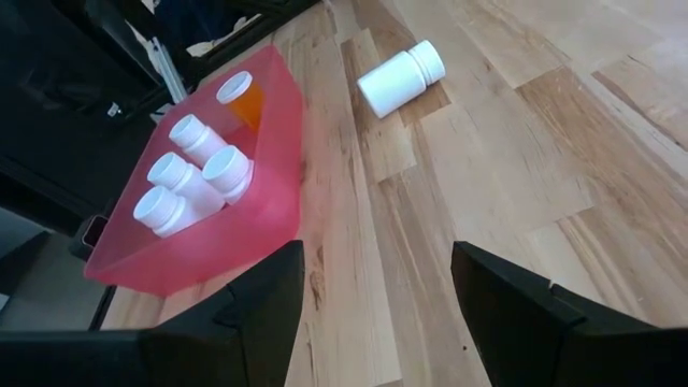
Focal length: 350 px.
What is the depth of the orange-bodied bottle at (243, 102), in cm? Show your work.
Real span ≈ 3.9 cm
Edges: (235, 113), (258, 86)
Span in pixels = √((258 − 235)² + (113 − 86)²) = 35 px
Depth = focal length × real span ÷ span in pixels = 350 × 3.9 ÷ 35 = 39.0 cm
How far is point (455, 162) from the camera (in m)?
0.25
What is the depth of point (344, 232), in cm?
26.5
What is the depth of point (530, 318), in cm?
6.6
